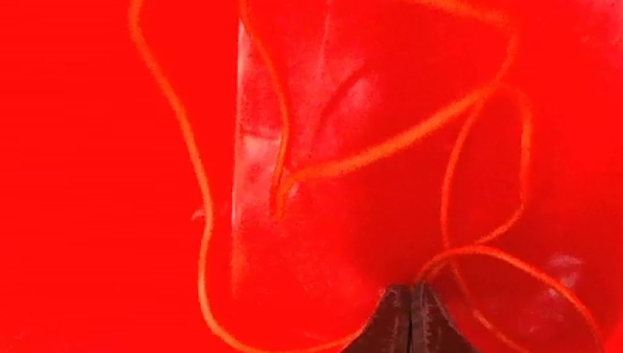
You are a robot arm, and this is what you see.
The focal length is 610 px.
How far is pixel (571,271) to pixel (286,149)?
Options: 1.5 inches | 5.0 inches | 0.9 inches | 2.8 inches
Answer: 2.8 inches
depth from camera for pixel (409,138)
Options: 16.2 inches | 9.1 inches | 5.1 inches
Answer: 5.1 inches
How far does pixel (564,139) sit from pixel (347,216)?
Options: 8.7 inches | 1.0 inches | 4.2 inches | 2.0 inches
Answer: 2.0 inches
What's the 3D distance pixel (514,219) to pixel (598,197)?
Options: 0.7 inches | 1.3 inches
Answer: 0.7 inches
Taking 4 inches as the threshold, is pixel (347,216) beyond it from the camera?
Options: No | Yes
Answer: Yes
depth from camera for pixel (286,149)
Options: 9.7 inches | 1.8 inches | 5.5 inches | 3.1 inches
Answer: 5.5 inches
